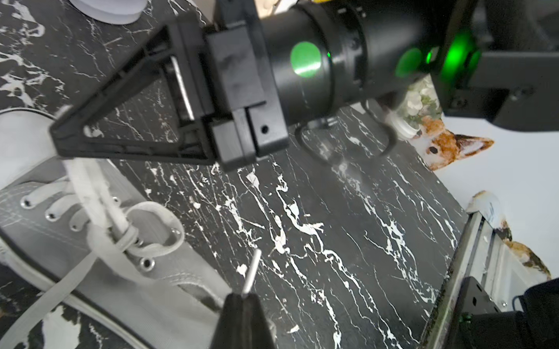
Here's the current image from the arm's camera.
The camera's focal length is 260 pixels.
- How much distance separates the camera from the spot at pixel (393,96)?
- The depth of the spot at pixel (393,96) is 6.0 inches.
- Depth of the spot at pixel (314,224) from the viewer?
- Along the camera's viewing axis, the spot at pixel (314,224) is 13.1 inches out.
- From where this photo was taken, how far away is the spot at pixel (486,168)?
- Looking through the camera, the spot at pixel (486,168) is about 23.3 inches away.
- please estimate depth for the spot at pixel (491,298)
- The spot at pixel (491,298) has a depth from the camera of 18.1 inches.
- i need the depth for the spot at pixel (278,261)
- The spot at pixel (278,261) has a depth from the camera of 11.0 inches.
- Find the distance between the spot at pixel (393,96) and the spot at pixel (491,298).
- A string stretched from the spot at pixel (393,96) to the spot at pixel (491,298) would measure 17.9 inches.
